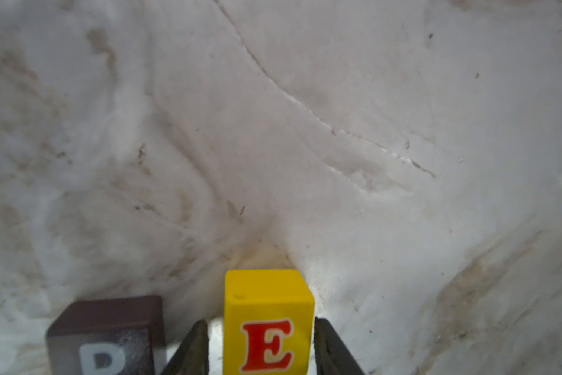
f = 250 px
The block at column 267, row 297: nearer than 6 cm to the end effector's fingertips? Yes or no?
Yes.

